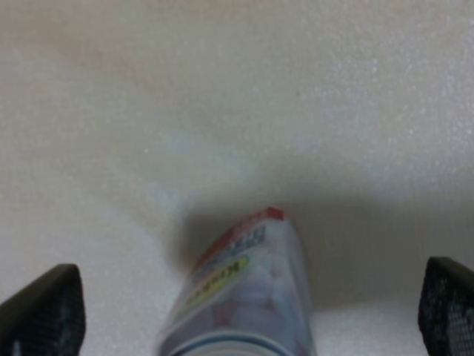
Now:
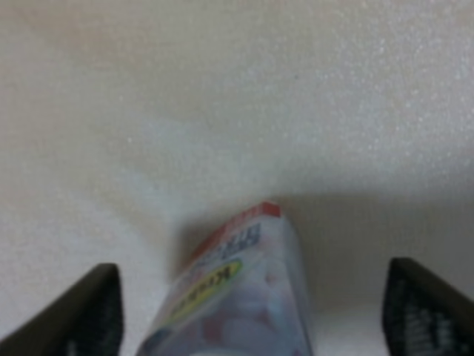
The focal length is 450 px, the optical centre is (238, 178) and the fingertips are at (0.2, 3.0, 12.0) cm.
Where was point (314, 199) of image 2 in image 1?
[314, 204]
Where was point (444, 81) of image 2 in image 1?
[432, 97]
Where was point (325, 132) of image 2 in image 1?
[324, 143]
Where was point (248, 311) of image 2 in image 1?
[255, 300]
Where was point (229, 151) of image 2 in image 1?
[235, 161]
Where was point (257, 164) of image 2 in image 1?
[262, 172]
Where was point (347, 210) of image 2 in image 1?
[345, 214]
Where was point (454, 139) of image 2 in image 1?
[442, 149]
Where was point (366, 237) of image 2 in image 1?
[364, 240]
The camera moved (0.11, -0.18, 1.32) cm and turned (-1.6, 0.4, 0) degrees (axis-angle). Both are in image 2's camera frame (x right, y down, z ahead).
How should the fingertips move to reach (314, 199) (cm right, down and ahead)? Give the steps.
Same point in image 1: (314, 204)
Lens distortion: small
With the camera's turn undone = (314, 204) rotated by (1.6, -0.4, 0) degrees = (311, 191)
Parallax in y = 191 - 199 = -8 px, too small to triangulate
Depth ~ 14.3 cm
Right of the camera = (x - centre x) * depth / focal length = (314 - 238) * 14.3 / 450 = 2.4 cm
Down from the camera = (y - centre y) * depth / focal length = (199 - 178) * 14.3 / 450 = 0.7 cm
Offset = (right, down, depth) - fingertips = (2.4, 0.7, 14.3) - (0.2, 3.0, 12.0) = (2.2, -2.3, 2.3) cm
Between the fingers? no
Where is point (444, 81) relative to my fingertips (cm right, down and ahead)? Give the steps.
Same point in image 1: (432, 97)
Lens distortion: small
With the camera's turn undone = (432, 97) rotated by (1.6, -0.4, 0) degrees = (429, 84)
Parallax in x = 429 - 444 = -15 px
Pixels from centre = 429 - 238 = 191 px
Depth = (focal length * move right - pixels from centre * move ahead) / parallax = (450 * 0.11 - 191 * 1.32) / (-15) = (49.5 - 252.12) / (-15) = -202.62 / (-15) = 13.5 cm
Right of the camera = (x - centre x) * depth / focal length = (444 - 238) * 13.5 / 450 = 6.2 cm
Down from the camera = (y - centre y) * depth / focal length = (81 - 178) * 13.5 / 450 = -2.9 cm
Offset = (right, down, depth) - fingertips = (6.2, -2.9, 13.5) - (0.2, 3.0, 12.0) = (6.0, -5.9, 1.5) cm
Between the fingers? no
